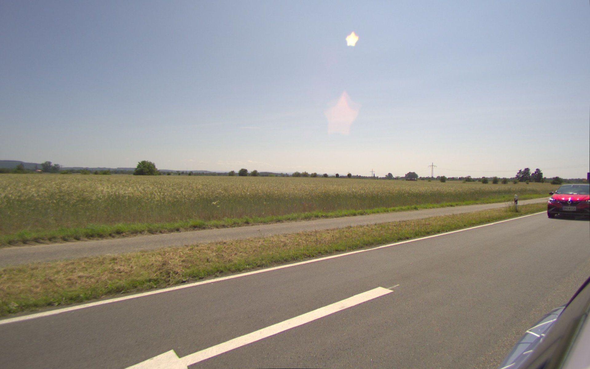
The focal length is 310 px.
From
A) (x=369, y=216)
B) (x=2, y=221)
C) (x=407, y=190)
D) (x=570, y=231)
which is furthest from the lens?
(x=407, y=190)

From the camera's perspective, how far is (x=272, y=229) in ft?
34.0

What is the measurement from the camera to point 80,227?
9539 millimetres

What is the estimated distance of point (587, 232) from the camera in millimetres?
9560

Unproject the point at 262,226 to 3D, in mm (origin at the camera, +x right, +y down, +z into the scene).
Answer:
(-1044, 1610, 11346)

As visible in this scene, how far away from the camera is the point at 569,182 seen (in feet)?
51.3

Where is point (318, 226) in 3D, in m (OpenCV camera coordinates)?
(0.98, 1.60, 11.10)

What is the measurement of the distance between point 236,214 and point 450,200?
19.9m

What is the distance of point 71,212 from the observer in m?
10.1

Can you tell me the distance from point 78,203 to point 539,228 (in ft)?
51.4

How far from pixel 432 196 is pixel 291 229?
17.3 metres

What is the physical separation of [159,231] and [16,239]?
339 cm

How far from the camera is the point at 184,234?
30.8 feet

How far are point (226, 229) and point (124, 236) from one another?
10.1 ft

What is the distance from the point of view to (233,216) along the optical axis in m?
13.2

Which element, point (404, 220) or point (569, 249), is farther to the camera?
point (404, 220)

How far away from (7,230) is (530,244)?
14.3m

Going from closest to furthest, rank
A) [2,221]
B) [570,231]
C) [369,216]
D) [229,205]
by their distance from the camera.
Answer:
[2,221]
[570,231]
[229,205]
[369,216]

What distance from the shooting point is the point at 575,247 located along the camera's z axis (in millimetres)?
7404

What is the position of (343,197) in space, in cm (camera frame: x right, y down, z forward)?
(299, 90, 1745)

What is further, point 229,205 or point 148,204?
point 229,205

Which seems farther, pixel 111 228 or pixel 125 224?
pixel 125 224

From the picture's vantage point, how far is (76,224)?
960cm
